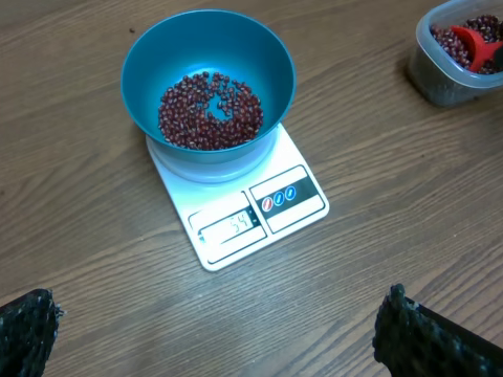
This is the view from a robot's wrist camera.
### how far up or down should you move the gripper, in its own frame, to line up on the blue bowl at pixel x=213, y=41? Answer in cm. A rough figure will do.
5 cm up.

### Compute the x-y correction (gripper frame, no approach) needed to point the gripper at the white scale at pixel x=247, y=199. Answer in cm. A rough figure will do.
3 cm to the right and 10 cm down.

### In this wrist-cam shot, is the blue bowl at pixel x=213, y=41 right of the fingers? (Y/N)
N.

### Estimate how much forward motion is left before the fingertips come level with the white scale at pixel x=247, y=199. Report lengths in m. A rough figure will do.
0.25 m.

